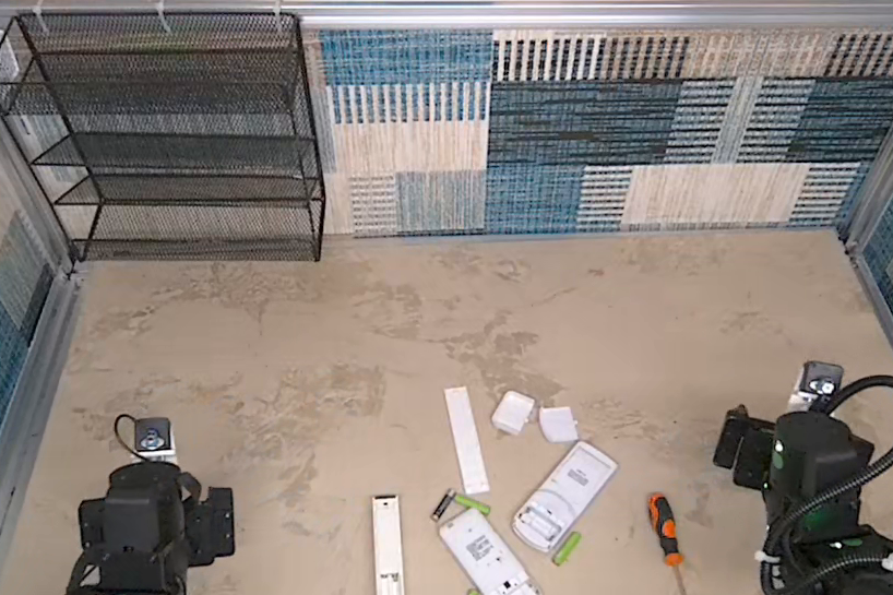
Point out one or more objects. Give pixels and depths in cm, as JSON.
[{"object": "long white battery cover", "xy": [461, 408], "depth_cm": 105.2}, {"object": "black wire mesh shelf", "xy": [141, 134], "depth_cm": 112.2}]
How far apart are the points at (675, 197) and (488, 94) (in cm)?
34.3
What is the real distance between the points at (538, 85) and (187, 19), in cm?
44.7
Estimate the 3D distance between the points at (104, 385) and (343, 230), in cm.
41.2
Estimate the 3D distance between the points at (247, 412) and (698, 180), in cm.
72.6
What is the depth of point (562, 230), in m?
1.28
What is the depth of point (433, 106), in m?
1.12
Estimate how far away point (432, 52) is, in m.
1.05
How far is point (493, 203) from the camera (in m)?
1.24
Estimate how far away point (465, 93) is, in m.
1.10
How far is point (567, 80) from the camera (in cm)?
108.7
